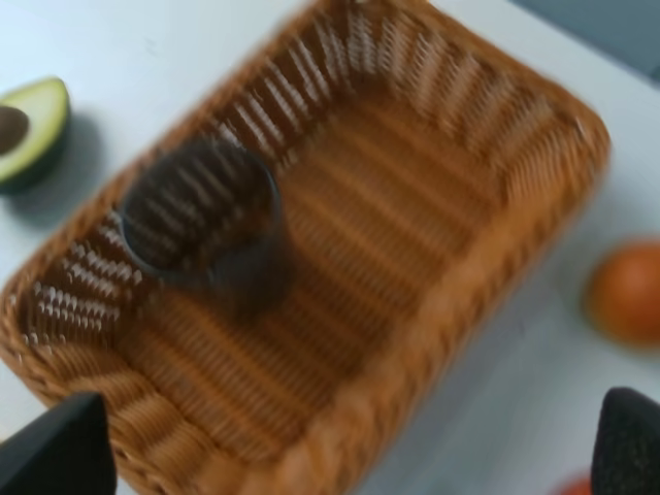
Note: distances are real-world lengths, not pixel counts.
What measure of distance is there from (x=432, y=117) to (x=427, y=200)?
0.05m

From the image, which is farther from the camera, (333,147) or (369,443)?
(333,147)

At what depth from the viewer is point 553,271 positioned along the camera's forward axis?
1.211 feet

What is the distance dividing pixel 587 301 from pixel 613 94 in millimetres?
148

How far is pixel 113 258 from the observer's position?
0.34 m

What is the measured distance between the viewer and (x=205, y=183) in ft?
1.17

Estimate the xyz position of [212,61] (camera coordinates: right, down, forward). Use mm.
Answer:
(-79, -131, 430)

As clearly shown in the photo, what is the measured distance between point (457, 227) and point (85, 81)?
0.27m

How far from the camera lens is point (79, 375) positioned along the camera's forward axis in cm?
32.1

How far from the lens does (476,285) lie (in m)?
0.30

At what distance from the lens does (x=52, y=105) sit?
15.55 inches

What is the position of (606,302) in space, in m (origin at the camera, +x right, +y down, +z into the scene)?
(0.148, 0.027, 0.333)

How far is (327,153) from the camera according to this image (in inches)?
15.63

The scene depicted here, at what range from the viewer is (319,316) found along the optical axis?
1.198 ft

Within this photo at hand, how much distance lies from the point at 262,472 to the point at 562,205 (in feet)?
0.67

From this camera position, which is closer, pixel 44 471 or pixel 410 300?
pixel 44 471

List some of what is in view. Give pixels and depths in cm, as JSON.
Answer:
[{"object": "blurred orange fruit", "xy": [628, 292], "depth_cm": 32.3}, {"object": "basket", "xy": [485, 259], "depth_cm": 31.5}, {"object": "cup", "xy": [201, 211], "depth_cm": 36.8}]

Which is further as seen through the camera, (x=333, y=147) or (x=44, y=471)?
(x=333, y=147)
